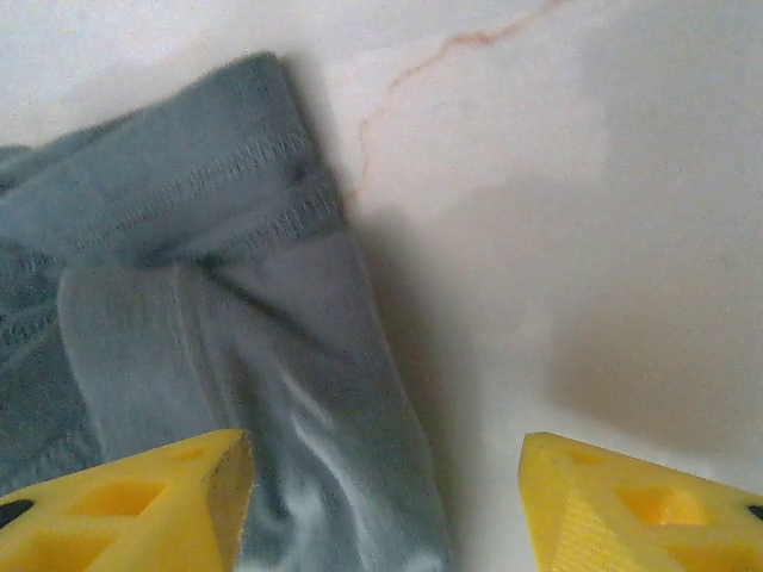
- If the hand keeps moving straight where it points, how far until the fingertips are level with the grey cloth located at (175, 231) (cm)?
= 4.4
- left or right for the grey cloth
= left
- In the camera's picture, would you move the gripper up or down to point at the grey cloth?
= up
